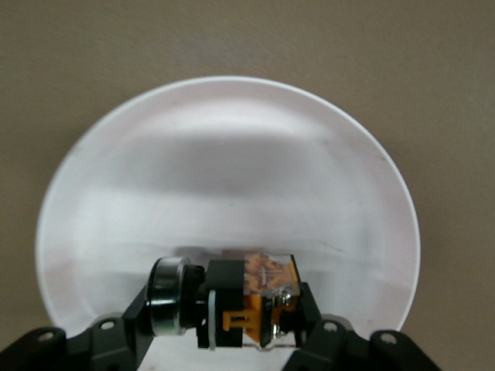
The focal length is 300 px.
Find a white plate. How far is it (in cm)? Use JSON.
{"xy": [206, 168], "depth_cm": 14.7}
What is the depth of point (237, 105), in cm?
14.0
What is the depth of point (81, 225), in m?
0.147
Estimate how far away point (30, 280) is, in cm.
15.9
